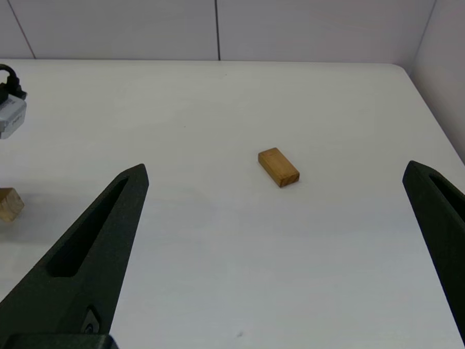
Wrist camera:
width of the brown bar in scene (centimeters) = 3.3
the brown bar distance from lens (centimeters) = 42.9
